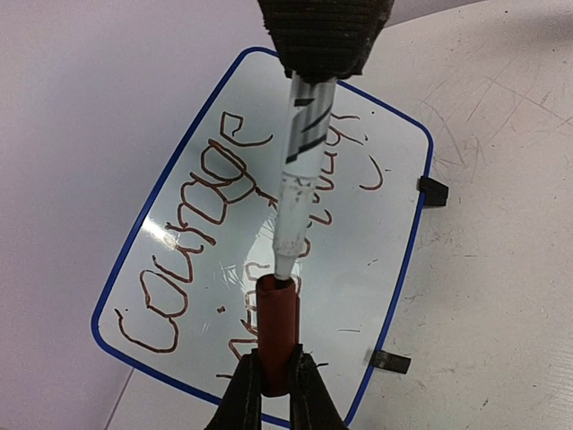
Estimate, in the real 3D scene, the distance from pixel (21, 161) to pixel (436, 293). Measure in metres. approximately 0.63 m
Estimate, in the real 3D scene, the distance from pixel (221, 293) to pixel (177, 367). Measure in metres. approximately 0.06 m
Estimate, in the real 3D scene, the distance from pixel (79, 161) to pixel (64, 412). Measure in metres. approximately 0.53 m
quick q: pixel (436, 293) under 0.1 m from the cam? nope
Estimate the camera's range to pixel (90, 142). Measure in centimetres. approximately 46 cm
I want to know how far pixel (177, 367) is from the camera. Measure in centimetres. approximately 19 cm
